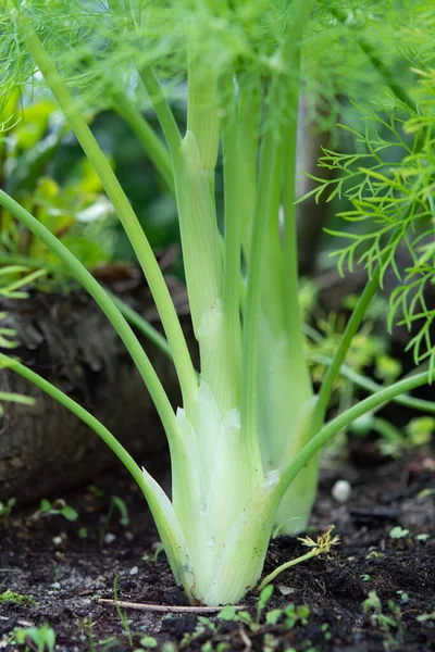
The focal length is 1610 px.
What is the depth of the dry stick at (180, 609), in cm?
86.6
